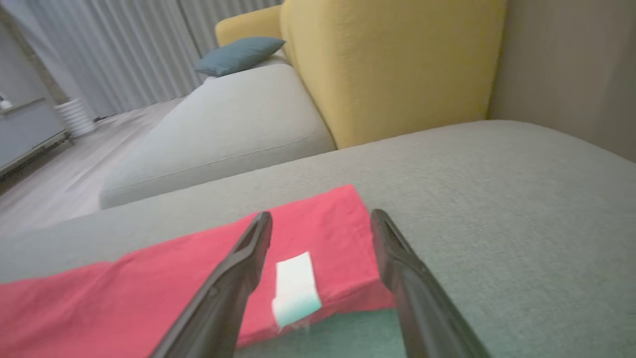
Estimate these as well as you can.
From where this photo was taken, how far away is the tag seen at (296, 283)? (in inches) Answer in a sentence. The camera is separated from the tag seen at (296, 283) by 6.3 inches.
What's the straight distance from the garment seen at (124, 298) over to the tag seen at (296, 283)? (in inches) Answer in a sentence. The tag seen at (296, 283) lies at a distance from the garment seen at (124, 298) of about 5.2 inches.
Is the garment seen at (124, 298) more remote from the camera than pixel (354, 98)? no
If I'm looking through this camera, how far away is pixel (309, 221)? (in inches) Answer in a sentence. The photo places pixel (309, 221) at a depth of 8.0 inches.
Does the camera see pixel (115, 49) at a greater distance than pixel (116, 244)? yes
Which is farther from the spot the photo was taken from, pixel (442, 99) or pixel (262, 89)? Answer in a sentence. Of pixel (442, 99) and pixel (262, 89), the one sitting further away is pixel (262, 89).
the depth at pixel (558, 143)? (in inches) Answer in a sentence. The photo places pixel (558, 143) at a depth of 11.4 inches.
